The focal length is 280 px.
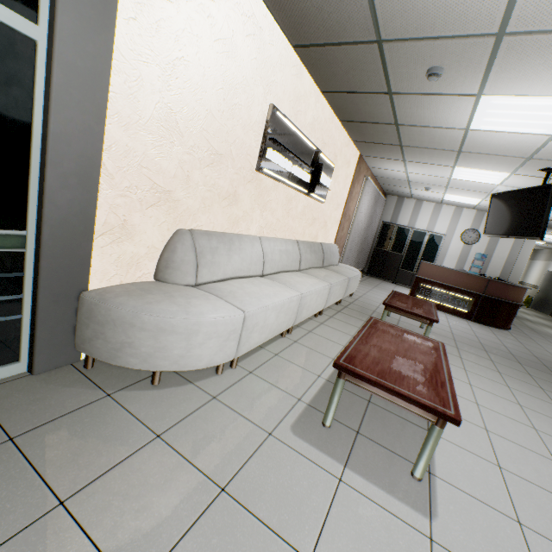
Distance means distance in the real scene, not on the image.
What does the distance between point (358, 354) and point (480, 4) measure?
2808 mm

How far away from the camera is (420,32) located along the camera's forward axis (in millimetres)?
2482

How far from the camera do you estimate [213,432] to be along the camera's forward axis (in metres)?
1.77

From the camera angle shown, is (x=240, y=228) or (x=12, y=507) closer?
(x=12, y=507)

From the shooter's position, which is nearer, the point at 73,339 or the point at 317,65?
the point at 73,339

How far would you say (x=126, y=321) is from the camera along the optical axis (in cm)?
185

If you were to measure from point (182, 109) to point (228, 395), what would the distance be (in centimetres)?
231

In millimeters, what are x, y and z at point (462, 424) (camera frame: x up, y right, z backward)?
(-1367, 1715, -2535)

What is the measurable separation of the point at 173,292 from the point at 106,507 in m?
1.29

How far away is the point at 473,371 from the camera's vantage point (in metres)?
3.88

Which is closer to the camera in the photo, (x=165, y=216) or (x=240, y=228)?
(x=165, y=216)

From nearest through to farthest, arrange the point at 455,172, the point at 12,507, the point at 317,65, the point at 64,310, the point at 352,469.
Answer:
the point at 12,507
the point at 352,469
the point at 64,310
the point at 317,65
the point at 455,172

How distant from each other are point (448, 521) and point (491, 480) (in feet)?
2.16

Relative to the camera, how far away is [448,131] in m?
4.27

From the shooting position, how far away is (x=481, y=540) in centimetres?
150

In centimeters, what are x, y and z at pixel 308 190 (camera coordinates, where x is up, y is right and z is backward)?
(143, 54, -461)

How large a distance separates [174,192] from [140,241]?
518 mm

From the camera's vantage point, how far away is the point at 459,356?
4.34m

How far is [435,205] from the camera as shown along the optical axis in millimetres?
10312

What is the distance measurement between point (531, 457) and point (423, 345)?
1152mm

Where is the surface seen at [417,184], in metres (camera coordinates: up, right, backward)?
(2.70, 4.14, -8.10)

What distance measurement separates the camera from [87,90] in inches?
64.3

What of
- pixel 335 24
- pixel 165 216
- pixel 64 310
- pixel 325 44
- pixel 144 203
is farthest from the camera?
pixel 325 44
